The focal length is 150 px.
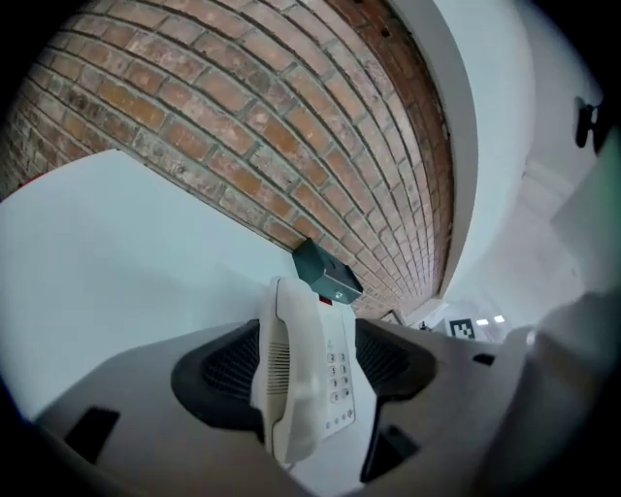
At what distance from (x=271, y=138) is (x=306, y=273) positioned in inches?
12.78

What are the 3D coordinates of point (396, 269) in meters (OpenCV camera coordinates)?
(0.515, 0.124, 0.795)

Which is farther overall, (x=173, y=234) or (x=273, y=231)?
(x=273, y=231)

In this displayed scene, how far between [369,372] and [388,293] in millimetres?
1137

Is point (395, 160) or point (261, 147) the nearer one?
point (261, 147)

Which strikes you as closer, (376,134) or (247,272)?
(247,272)

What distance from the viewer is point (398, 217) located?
52.1cm

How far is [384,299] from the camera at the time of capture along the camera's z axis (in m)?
1.072

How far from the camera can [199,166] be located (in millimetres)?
241

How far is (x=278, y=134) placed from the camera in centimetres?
25.6

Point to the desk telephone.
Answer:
(301,380)

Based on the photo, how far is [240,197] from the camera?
312 millimetres

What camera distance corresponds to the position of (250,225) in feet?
1.194

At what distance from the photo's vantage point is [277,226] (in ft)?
1.280

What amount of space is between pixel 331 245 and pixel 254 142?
37.0cm

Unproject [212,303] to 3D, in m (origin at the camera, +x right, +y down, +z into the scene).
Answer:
(-0.141, 0.080, 0.184)

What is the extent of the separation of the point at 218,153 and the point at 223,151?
11 millimetres

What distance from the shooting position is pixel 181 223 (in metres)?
0.214
